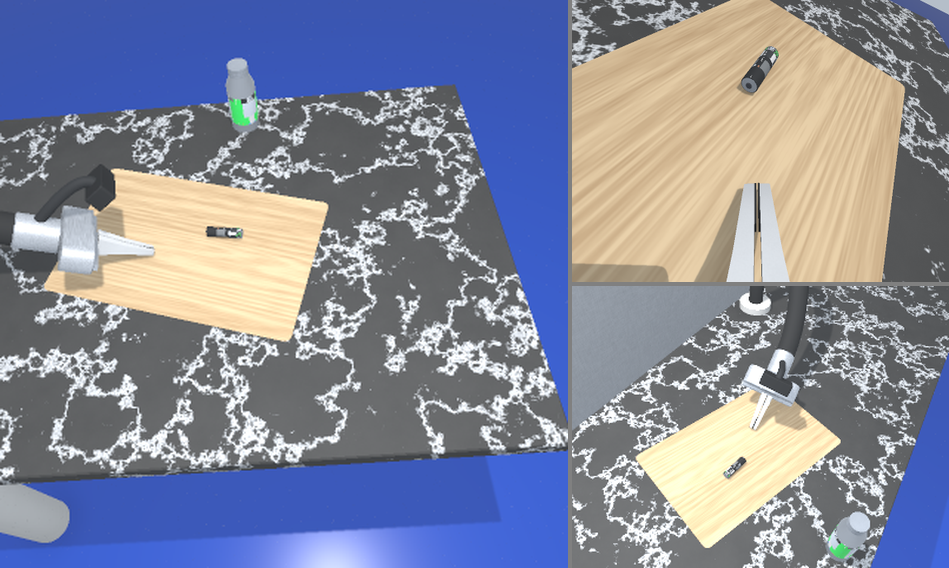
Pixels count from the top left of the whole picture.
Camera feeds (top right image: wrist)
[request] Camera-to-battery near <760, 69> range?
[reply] Around 137 millimeters.
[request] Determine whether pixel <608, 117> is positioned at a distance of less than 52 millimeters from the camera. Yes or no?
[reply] No.
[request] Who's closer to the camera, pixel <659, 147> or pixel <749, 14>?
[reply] Pixel <659, 147>.
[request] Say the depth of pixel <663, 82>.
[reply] Around 124 millimeters.
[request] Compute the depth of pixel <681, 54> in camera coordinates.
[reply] Around 142 millimeters.
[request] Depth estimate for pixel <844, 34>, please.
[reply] Around 242 millimeters.
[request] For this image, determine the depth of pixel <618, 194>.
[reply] Around 87 millimeters.
